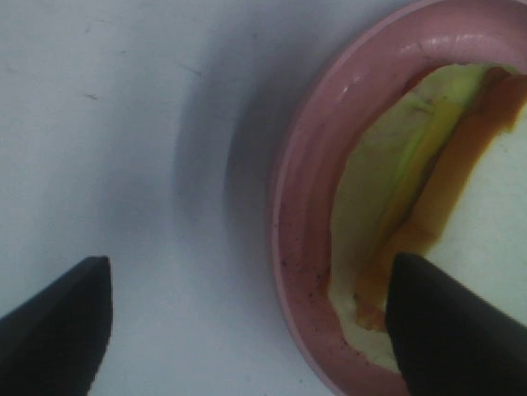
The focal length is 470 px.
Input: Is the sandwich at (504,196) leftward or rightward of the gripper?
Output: right
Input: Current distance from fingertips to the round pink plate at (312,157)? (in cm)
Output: around 10.5 cm
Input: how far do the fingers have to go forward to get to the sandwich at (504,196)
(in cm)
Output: around 7.9 cm
